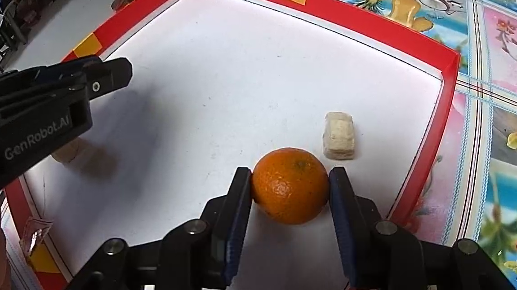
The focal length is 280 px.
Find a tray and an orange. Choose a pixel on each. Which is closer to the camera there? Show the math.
Tray: pixel (240, 62), depth ~ 18.4 cm
Orange: pixel (290, 182), depth ~ 10.7 cm
Depths: 10.7 < 18.4
Answer: orange
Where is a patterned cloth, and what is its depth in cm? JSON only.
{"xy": [505, 64], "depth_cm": 17.6}
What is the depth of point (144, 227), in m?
0.120
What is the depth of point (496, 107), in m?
0.154
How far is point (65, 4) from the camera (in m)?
2.217
